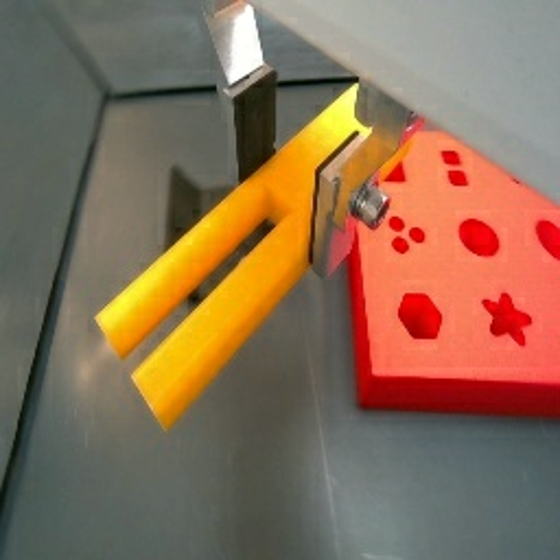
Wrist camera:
Q: Estimate how far from the lens the surface at [377, 357] is.
A: 25.9 centimetres.
Q: Of the surface at [281, 232] and the surface at [60, 403], is the latter farther from the camera? Write 1 for yes and 0 for no.
A: 1
Q: Need depth of the surface at [298, 204] from the camera.
A: 14.9 centimetres.
Q: What distance separates the surface at [447, 359] from the camera?
A: 25.7 centimetres.
Q: In this image, is the surface at [307, 401] over 22 centimetres away from the camera? Write 1 for yes and 0 for no.
A: 1
Q: How much distance separates the camera from the surface at [434, 311]?
A: 28.1 centimetres.
